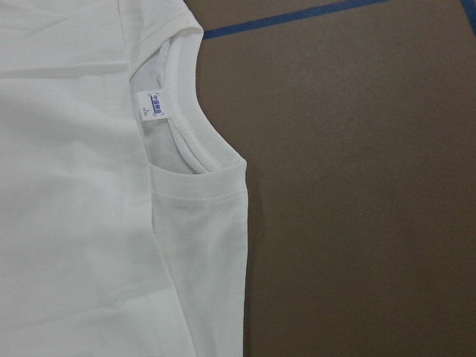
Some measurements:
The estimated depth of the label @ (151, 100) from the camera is 31.1 cm.
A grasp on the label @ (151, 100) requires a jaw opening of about 2.4 cm.
